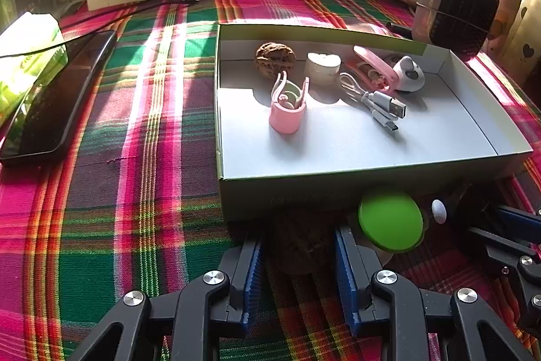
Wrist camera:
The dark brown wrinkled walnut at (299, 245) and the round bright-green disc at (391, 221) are 4 cm apart.
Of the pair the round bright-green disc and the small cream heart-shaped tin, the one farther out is the small cream heart-shaped tin.
